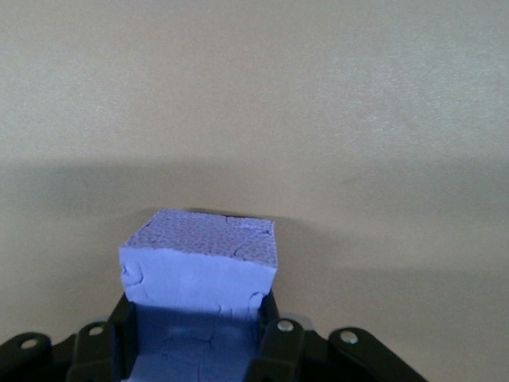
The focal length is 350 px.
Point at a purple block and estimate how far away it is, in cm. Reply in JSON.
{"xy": [199, 271], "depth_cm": 13.0}
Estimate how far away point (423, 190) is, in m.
0.189
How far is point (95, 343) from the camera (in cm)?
10.7
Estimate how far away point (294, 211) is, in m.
0.198
